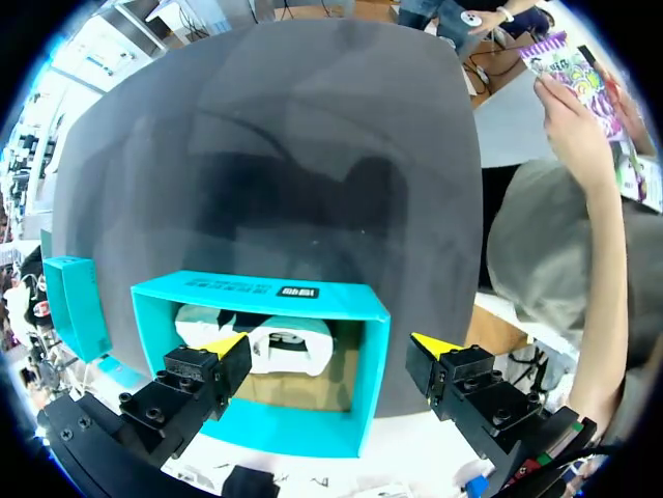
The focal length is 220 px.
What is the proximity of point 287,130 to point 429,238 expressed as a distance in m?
0.317

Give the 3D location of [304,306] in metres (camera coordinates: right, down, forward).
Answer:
(-0.030, 0.061, 0.247)

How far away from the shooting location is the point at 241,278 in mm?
352

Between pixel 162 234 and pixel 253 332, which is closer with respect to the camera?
pixel 253 332

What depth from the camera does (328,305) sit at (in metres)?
0.254

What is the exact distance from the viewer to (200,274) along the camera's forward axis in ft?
1.137

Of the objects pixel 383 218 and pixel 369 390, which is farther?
pixel 383 218

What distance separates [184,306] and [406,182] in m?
0.451

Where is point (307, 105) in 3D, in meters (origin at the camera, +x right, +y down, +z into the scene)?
(-0.042, -0.272, 0.335)

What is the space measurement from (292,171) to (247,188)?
8.5 cm

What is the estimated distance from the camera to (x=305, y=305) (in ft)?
0.820

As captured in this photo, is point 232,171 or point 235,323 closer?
point 235,323

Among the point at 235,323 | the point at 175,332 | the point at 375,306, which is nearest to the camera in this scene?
the point at 375,306

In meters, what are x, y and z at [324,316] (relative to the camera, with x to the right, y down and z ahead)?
(-0.006, 0.069, 0.232)

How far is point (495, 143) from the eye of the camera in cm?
73.5

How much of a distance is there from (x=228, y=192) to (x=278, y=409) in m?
0.453

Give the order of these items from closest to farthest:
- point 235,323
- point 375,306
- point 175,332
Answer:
point 375,306, point 235,323, point 175,332

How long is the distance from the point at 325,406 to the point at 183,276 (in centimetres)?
38.6

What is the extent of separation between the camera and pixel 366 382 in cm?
29.1

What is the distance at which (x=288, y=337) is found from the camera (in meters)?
0.324

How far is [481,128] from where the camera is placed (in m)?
0.810

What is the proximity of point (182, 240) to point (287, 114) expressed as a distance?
310mm

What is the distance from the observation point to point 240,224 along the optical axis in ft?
1.173
